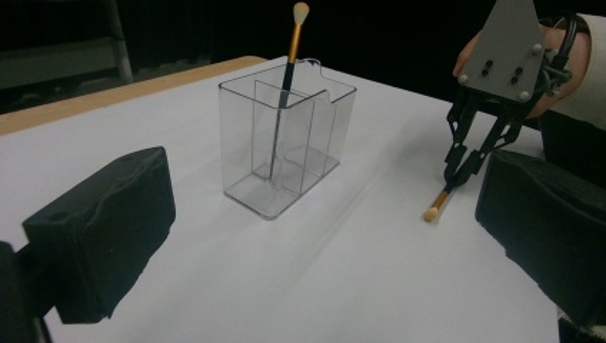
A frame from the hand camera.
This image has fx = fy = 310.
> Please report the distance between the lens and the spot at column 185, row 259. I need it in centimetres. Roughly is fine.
Close to 22cm.
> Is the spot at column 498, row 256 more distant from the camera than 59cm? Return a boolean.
false
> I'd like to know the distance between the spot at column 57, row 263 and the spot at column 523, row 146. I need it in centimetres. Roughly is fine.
I get 53cm.
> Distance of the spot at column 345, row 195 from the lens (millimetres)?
It's 302mm away.
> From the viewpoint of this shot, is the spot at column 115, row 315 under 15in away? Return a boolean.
true
